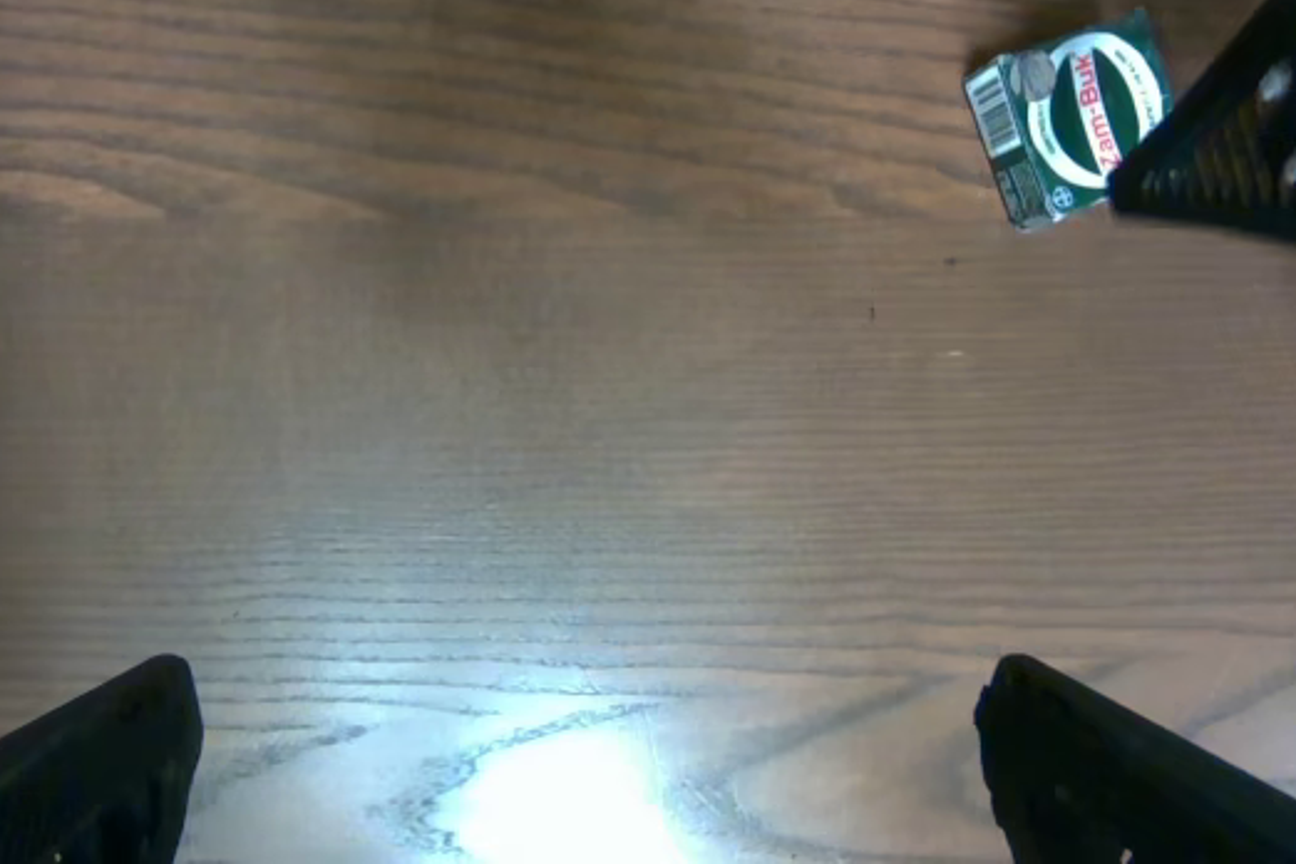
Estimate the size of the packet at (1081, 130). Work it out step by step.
Physical size ≈ 5.9 cm
Endpoints: (1052, 42), (1104, 197)
Size in pixels = sqrt((1104 - 1052)^2 + (197 - 42)^2) = 163 px
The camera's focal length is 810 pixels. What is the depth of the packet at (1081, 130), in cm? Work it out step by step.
Distance from the camera = focal length * physical size / size in pixels = 810 * 5.9 / 163 = 29.3 cm
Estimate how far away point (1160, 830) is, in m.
0.06
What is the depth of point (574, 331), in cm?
29.6
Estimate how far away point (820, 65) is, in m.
0.30
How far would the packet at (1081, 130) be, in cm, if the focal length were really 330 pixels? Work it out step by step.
Distance from the camera = focal length * physical size / size in pixels = 330 * 5.9 / 163 = 11.9 cm
